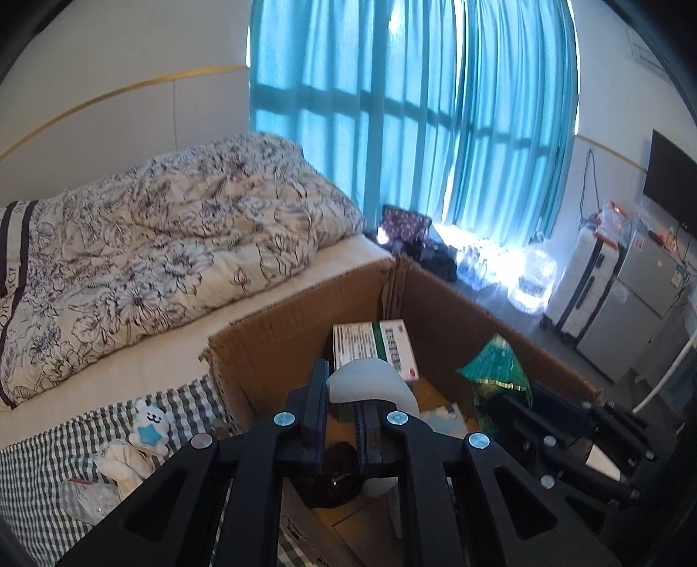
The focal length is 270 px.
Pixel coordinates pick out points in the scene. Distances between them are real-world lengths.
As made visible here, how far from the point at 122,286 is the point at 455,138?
2253 mm

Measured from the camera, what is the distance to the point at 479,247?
60.15 inches

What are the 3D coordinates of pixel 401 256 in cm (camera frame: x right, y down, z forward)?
(7.1, -4.8, 28.9)

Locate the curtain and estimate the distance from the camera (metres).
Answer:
[414, 131], 1.536 metres

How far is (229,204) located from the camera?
20.68 inches

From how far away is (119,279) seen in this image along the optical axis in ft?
1.275

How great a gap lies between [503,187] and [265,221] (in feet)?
6.257

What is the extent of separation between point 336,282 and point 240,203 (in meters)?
0.381

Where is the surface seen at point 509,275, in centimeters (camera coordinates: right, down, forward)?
(110.4, -15.2, 146.6)

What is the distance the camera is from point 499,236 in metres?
1.790

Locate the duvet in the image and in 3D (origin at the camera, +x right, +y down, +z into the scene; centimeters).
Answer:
(166,244), at (-34.6, -11.0, 45.4)

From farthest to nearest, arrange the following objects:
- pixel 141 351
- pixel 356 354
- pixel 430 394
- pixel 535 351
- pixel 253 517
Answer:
pixel 141 351
pixel 430 394
pixel 356 354
pixel 535 351
pixel 253 517

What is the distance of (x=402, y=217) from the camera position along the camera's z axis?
1.836 meters

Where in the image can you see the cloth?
(39, 462)

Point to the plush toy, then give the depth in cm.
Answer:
(150, 425), 23.1 cm

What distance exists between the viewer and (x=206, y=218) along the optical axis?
19.35 inches

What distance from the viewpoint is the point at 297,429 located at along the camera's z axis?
0.244ft

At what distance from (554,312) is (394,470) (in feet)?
5.489

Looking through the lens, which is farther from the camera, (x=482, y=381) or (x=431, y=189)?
(x=431, y=189)

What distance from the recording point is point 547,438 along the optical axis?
0.277ft

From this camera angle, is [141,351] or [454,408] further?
[141,351]
